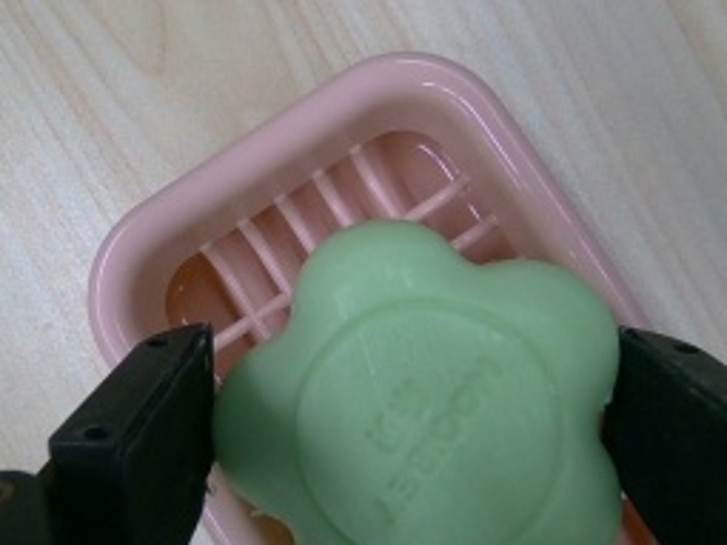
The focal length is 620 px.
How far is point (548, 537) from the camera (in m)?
0.09
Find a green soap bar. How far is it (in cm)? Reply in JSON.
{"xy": [406, 415], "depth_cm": 9.0}
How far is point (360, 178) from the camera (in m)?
0.12
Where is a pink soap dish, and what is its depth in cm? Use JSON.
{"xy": [397, 146], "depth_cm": 12.6}
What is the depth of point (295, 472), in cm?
9.2
